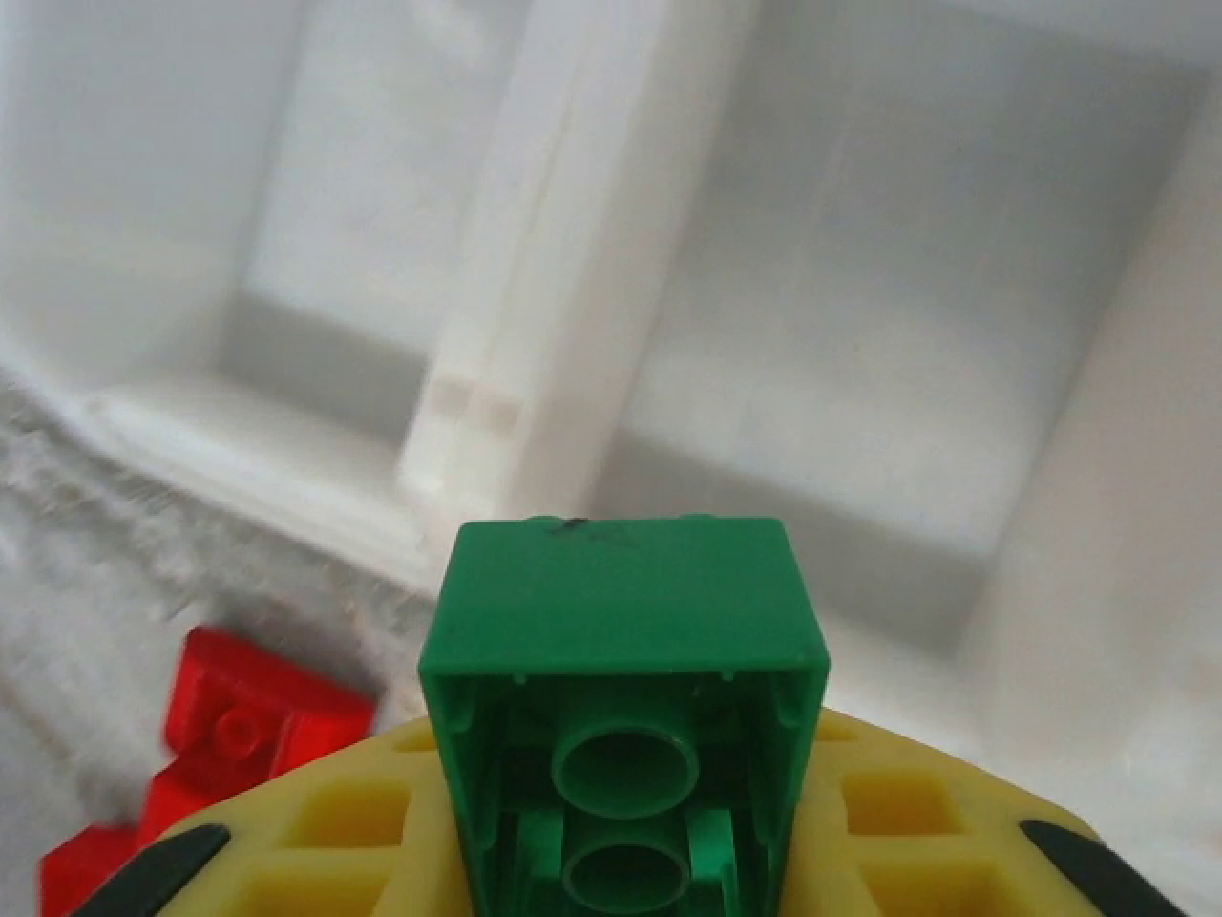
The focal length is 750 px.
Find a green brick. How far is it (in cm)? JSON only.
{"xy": [655, 807], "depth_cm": 7.0}
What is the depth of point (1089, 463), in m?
0.153
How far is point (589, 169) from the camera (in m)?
0.117
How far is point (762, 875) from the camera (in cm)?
6.7
